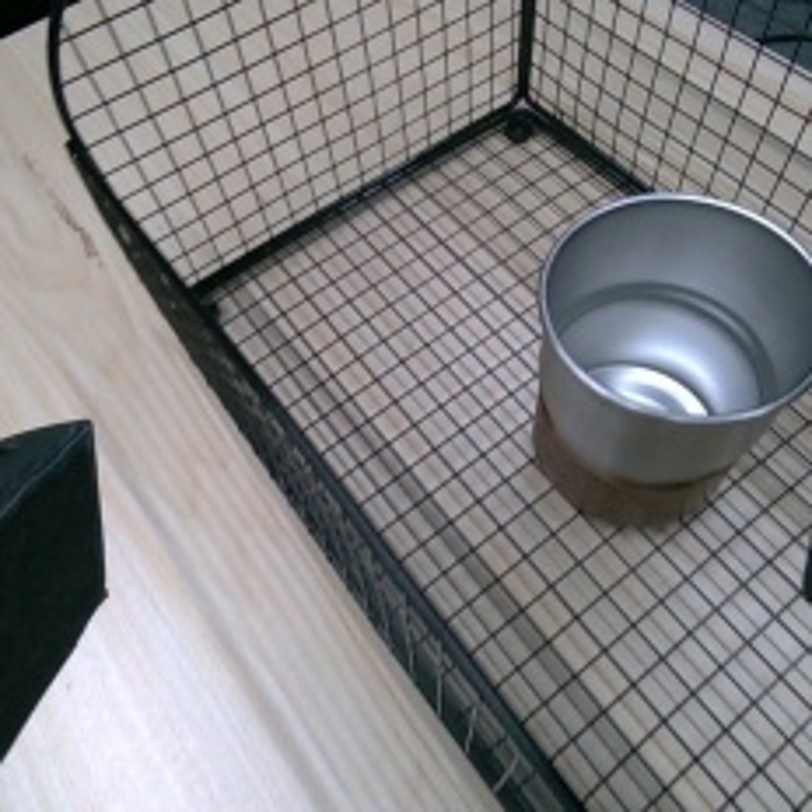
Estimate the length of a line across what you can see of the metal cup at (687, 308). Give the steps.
Actual span ≈ 8.4 cm
Opposite edges: (687, 197), (687, 481)
Span in pixels = 481 - 197 = 284 px
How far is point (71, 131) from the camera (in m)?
0.251
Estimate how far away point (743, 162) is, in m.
0.349
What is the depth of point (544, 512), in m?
0.274
